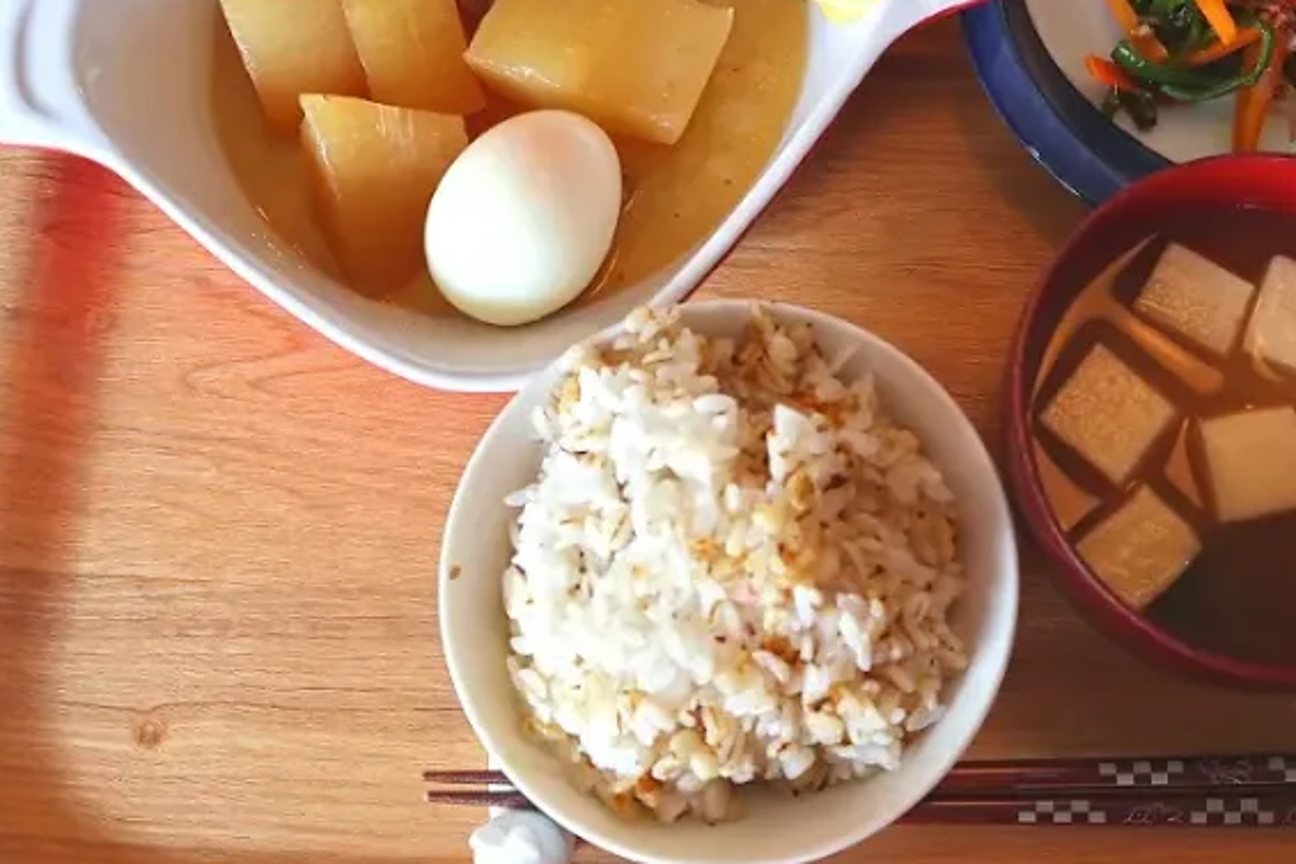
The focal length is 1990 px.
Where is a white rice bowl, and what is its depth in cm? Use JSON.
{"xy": [744, 610], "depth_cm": 36.7}
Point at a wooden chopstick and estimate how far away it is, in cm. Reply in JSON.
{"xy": [1122, 805], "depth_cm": 41.3}
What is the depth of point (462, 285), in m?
0.431
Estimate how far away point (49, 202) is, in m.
0.462
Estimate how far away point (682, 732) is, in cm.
36.7
